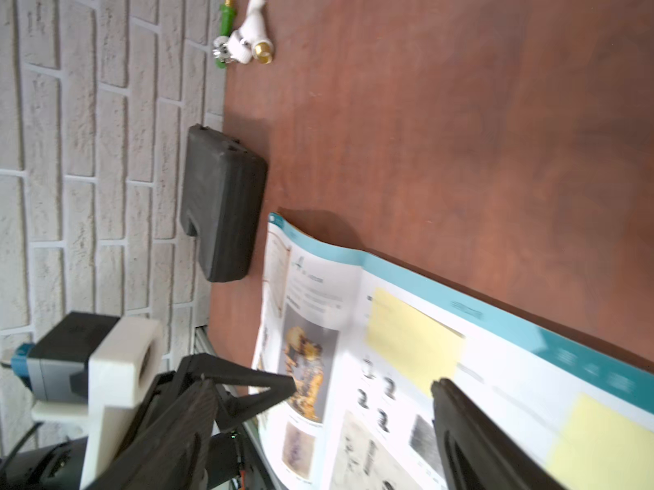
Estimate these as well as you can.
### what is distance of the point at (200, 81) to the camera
I'd estimate 57.9 centimeters.

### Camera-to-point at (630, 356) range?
I'd say 12.5 centimeters.

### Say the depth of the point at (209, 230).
It's roughly 41.5 centimeters from the lens.

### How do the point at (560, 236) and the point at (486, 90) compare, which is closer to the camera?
The point at (560, 236) is in front.

